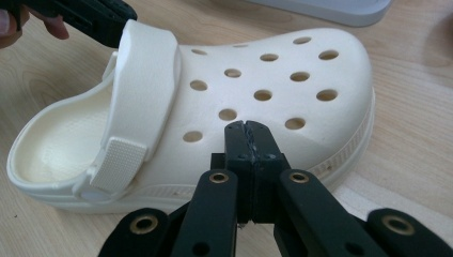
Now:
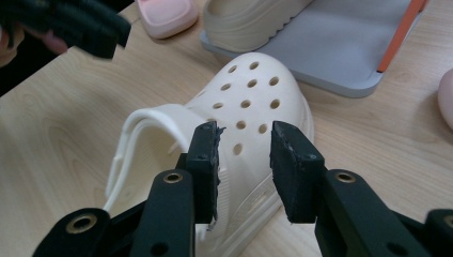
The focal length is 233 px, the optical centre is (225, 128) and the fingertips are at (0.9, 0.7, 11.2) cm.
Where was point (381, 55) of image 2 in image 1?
out of view
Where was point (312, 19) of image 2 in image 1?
out of view
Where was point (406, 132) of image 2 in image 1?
[416, 57]
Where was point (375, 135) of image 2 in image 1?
[381, 63]
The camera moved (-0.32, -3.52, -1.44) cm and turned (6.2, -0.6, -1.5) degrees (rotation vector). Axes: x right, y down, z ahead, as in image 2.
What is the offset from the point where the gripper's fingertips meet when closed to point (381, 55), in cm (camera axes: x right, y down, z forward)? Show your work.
Same point in image 1: out of view, so can't triangulate
Estimated depth ~ 23.9 cm
Right of the camera ~ 16.2 cm
Down from the camera ~ -7.6 cm
From the fingertips = (right, down, depth) - fingertips = (16.2, -7.6, 23.9) - (0.9, 0.7, 11.2) = (15.3, -8.3, 12.7) cm
Is that point where the fingertips would close? no
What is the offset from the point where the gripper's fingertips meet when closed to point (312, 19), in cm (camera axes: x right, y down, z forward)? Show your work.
Same point in image 1: out of view, so can't triangulate
Estimated depth ~ 30.0 cm
Right of the camera = (x - centre x) * depth / focal length = (312 - 225) * 30.0 / 233 = 11.2 cm
Down from the camera = (y - centre y) * depth / focal length = (19 - 128) * 30.0 / 233 = -14.0 cm
From the fingertips = (right, down, depth) - fingertips = (11.2, -14.0, 30.0) - (0.9, 0.7, 11.2) = (10.3, -14.7, 18.8) cm
Is that point where the fingertips would close? no
